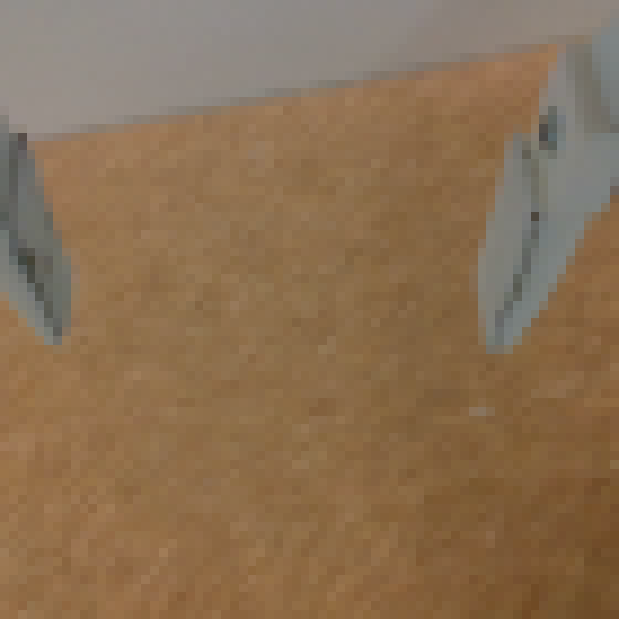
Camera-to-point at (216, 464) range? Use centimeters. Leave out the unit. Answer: 37.9
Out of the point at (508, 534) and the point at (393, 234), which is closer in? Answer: point at (508, 534)
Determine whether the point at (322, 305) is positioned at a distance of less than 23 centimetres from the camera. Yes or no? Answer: No
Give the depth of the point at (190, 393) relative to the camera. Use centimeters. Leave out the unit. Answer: 40.2
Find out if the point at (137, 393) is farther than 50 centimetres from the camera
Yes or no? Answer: No
